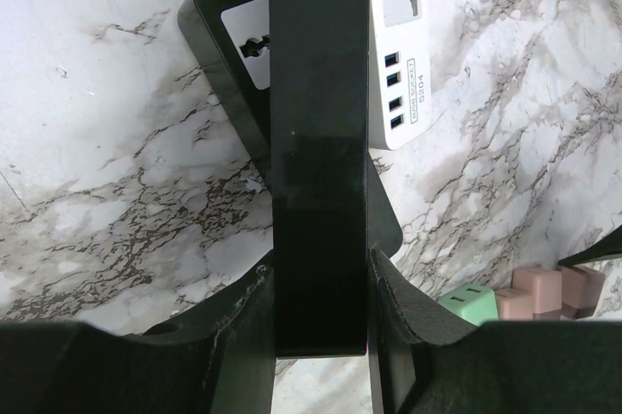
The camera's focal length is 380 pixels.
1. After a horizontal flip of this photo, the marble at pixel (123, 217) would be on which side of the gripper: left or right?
right
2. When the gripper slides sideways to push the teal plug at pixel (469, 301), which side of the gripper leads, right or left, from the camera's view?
right
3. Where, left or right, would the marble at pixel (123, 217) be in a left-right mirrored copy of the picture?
right
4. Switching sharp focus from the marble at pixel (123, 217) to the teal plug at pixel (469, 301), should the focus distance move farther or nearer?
farther
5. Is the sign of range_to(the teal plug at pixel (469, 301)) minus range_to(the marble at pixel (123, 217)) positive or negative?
positive
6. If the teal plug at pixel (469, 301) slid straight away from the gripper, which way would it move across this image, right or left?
right
